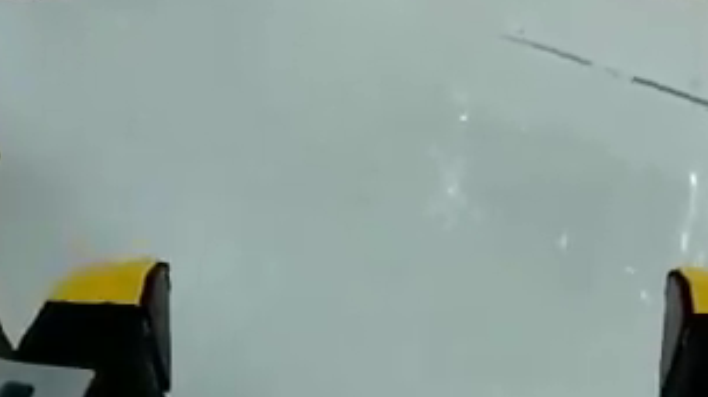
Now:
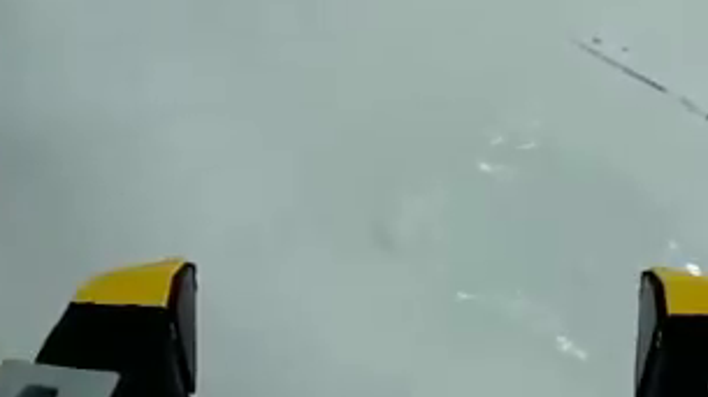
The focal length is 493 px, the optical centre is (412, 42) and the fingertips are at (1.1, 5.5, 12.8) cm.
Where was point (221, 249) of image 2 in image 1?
[202, 259]
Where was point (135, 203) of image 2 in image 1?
[125, 214]
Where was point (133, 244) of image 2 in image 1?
[116, 252]
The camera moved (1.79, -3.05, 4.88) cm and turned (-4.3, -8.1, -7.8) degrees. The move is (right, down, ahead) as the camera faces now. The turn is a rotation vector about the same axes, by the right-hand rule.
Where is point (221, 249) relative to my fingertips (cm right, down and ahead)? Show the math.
Match in image 1: (202, 259)
Lens distortion: too large to triangulate
Estimated depth ≈ 24.1 cm
Right of the camera ≈ -10.5 cm
Down from the camera ≈ 11.5 cm
From the fingertips = (right, down, depth) − fingertips = (-10.5, 11.5, 24.1) − (1.1, 5.5, 12.8) = (-11.6, 6.0, 11.3) cm
If I closed now, would that point be between the fingertips? no
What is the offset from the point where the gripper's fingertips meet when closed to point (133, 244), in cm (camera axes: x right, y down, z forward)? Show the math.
Match in image 1: (116, 252)
Lens distortion: too large to triangulate
Estimated depth ≈ 22.5 cm
Right of the camera ≈ -15.5 cm
Down from the camera ≈ 11.3 cm
From the fingertips = (right, down, depth) − fingertips = (-15.5, 11.3, 22.5) − (1.1, 5.5, 12.8) = (-16.6, 5.8, 9.7) cm
If I closed now, would that point be between the fingertips? no
